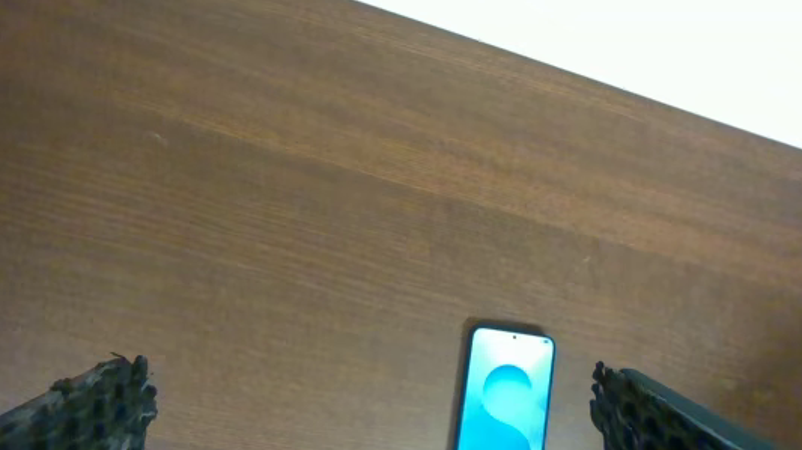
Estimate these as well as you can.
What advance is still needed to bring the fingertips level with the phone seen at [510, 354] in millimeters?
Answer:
248 millimeters.
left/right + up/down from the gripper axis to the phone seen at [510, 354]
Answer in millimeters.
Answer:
107 millimeters to the right, 212 millimeters down.
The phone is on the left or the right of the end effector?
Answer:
Right.
